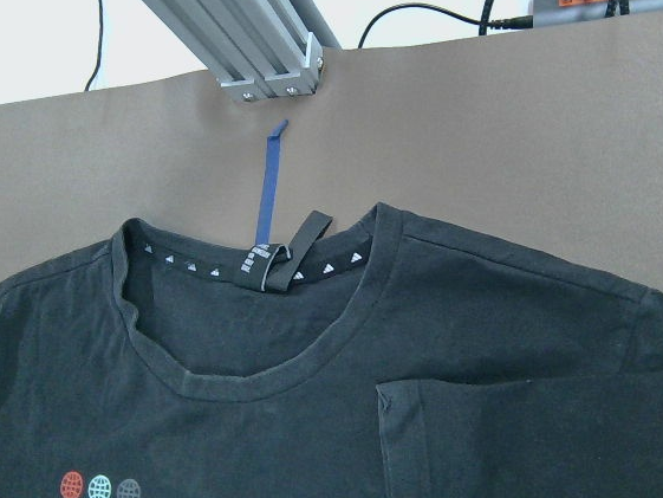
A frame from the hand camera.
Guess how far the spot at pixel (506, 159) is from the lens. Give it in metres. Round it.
Roughly 0.31 metres

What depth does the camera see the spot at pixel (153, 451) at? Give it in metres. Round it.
Roughly 0.34 metres

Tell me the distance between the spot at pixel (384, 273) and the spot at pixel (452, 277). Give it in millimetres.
Roughly 38 millimetres

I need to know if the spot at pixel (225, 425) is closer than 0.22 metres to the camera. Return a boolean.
False

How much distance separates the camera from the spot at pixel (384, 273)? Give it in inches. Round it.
Roughly 12 inches

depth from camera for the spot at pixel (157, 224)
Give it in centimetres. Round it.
Roughly 39 centimetres

